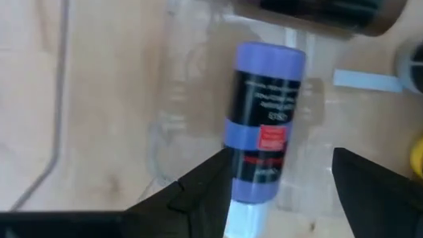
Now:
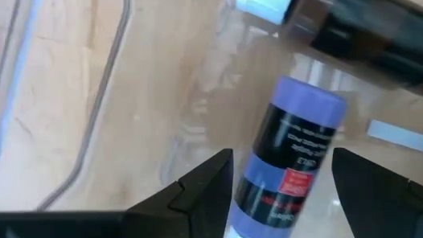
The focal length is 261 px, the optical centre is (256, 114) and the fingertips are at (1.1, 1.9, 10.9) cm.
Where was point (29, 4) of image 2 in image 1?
out of view
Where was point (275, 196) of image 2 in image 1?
[256, 155]
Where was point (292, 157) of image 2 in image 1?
[263, 115]
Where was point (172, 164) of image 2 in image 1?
[155, 153]
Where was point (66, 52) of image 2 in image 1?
[20, 60]
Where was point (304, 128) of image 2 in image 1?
[269, 84]
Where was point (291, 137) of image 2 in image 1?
[259, 96]
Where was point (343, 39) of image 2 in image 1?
out of view
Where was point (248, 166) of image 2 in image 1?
[226, 133]
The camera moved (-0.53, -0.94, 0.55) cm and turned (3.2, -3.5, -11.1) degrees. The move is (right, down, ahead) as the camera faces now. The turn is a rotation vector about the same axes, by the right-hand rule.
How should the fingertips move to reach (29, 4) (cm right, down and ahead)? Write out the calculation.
In image 1: out of view, so can't triangulate
Depth ≈ 12.9 cm
Right of the camera ≈ -11.4 cm
Down from the camera ≈ -5.5 cm
Offset = (right, down, depth) - fingertips = (-11.4, -5.5, 12.9) - (1.1, 1.9, 10.9) = (-12.5, -7.4, 2.0) cm
Between the fingers? no
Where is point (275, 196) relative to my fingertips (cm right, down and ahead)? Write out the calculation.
In image 1: (256, 155)
Lens distortion: small
Without the rotation = (256, 155) rotated by (-3.2, 3.5, 11.1) degrees = (263, 171)
Shift in y = 171 - 196 = -25 px
Pixels from centre = 171 - 114 = 57 px
Depth = (focal length * move down - pixels from centre * move ahead) / shift = (261 * (-0.94) - 57 * 0.55) / (-25) = (-245.34 - 31.35) / (-25) = -276.69 / (-25) = 11.1 cm
Right of the camera = (x - centre x) * depth / focal length = (275 - 256) * 11.1 / 261 = 0.8 cm
Down from the camera = (y - centre y) * depth / focal length = (196 - 114) * 11.1 / 261 = 3.5 cm
Offset = (right, down, depth) - fingertips = (0.8, 3.5, 11.1) - (1.1, 1.9, 10.9) = (-0.3, 1.6, 0.2) cm
Between the fingers? maybe
